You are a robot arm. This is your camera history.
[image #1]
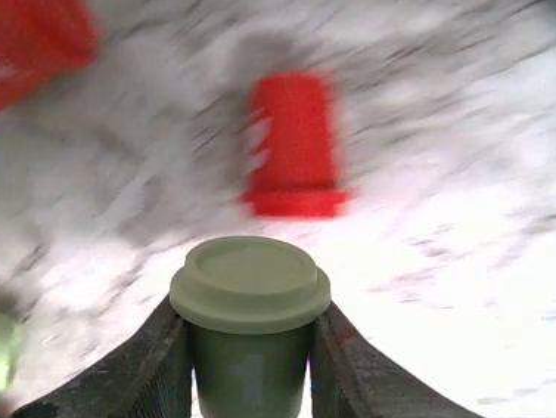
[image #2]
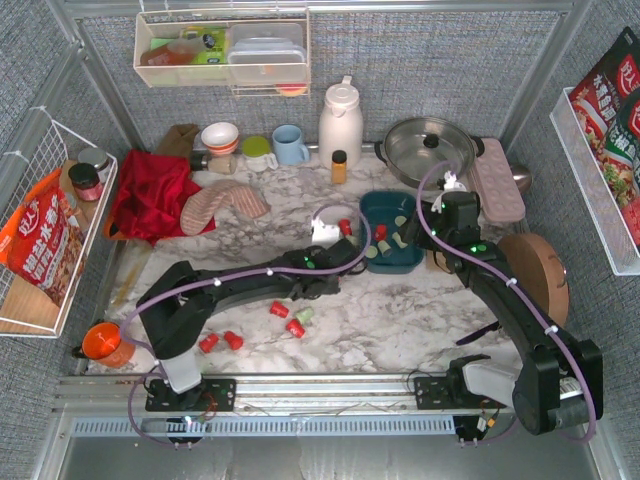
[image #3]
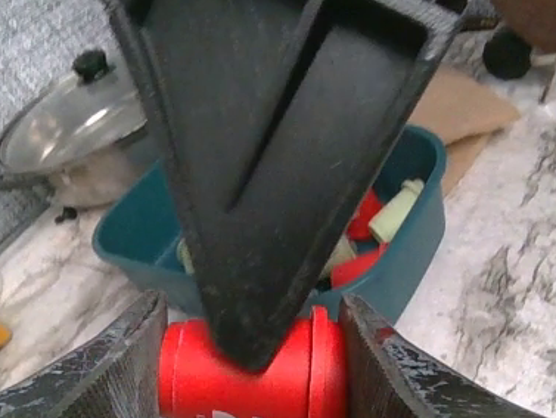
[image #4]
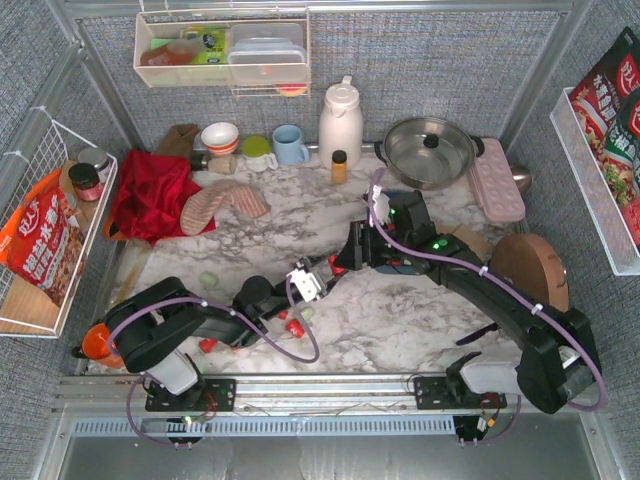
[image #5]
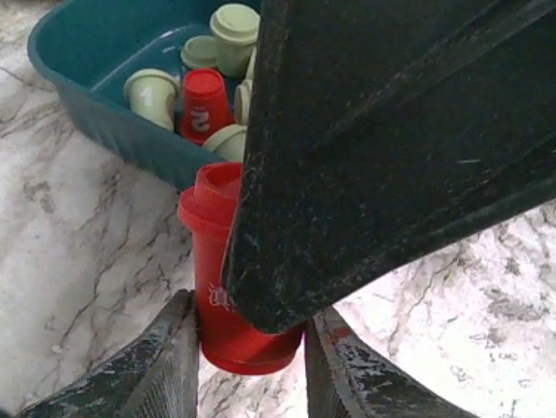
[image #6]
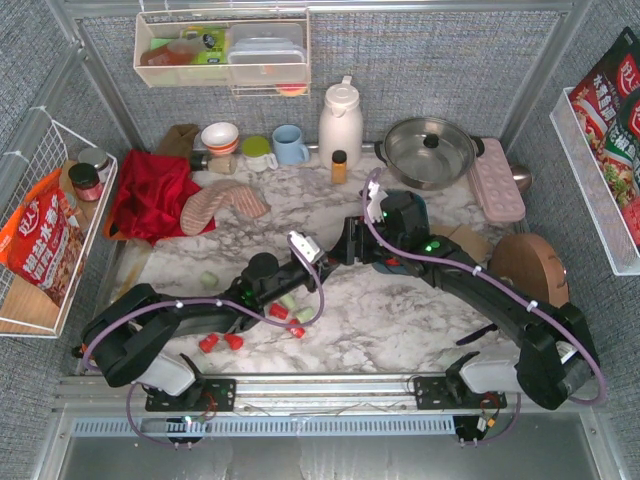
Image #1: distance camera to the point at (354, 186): 20.2 centimeters
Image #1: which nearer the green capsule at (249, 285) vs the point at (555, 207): the green capsule at (249, 285)
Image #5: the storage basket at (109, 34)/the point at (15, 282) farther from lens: the storage basket at (109, 34)
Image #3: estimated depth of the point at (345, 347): 13.2 centimeters
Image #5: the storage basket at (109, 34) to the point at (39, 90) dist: 6.8 centimeters
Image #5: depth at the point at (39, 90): 42.4 centimeters
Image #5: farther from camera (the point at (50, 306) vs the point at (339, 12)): the point at (50, 306)
